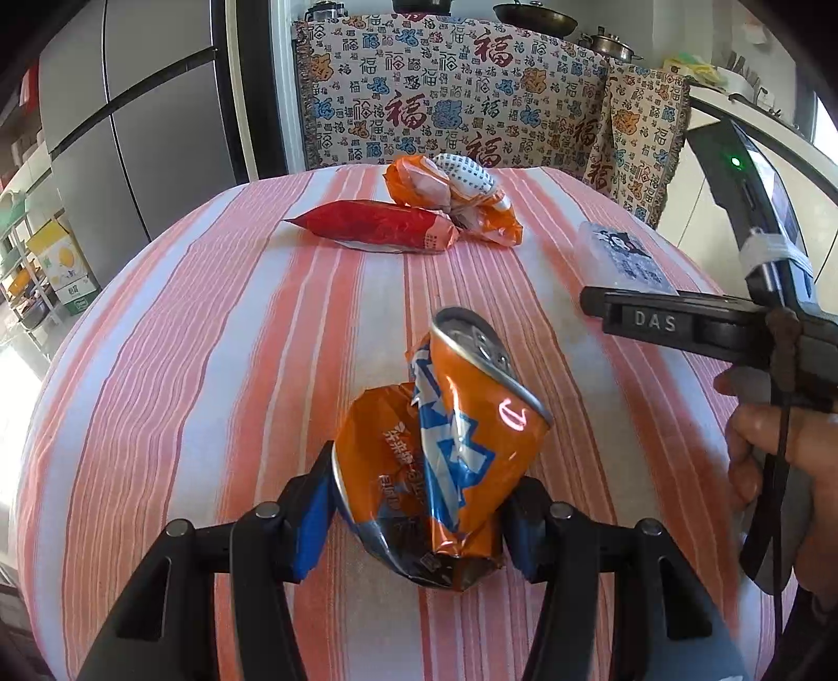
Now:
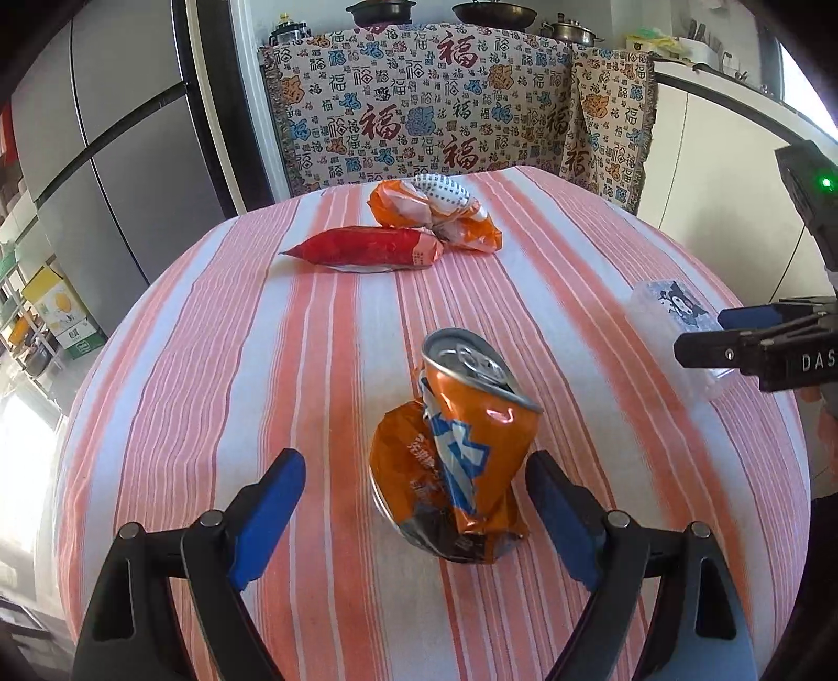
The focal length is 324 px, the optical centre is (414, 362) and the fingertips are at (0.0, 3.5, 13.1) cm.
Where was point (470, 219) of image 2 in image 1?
[491, 207]
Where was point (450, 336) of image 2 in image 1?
[461, 319]
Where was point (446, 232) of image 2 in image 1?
[464, 218]
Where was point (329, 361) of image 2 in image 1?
[320, 339]
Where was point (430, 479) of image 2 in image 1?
[404, 478]
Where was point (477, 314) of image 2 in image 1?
[488, 307]
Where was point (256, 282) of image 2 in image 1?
[254, 249]
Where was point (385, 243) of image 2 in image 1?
[397, 221]
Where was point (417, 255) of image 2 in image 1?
[430, 238]
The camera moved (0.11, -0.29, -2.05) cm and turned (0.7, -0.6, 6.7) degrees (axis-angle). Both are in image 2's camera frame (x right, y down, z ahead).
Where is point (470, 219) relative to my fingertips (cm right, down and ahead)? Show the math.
Match in image 1: (491, 207)
Lens distortion: too large to triangulate
Estimated depth ≈ 22.3 cm
Right of the camera ≈ 4.1 cm
Down from the camera ≈ -10.7 cm
From the fingertips = (right, down, depth) - fingertips = (4.1, -10.7, 22.3) - (0.0, 3.5, 13.1) = (4.1, -14.2, 9.2) cm
Between the fingers? no
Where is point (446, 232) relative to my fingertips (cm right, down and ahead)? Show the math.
Match in image 1: (464, 218)
Lens distortion: too large to triangulate
Estimated depth ≈ 23.1 cm
Right of the camera ≈ 2.4 cm
Down from the camera ≈ -9.8 cm
From the fingertips = (right, down, depth) - fingertips = (2.4, -9.8, 23.1) - (0.0, 3.5, 13.1) = (2.4, -13.3, 10.0) cm
Between the fingers? no
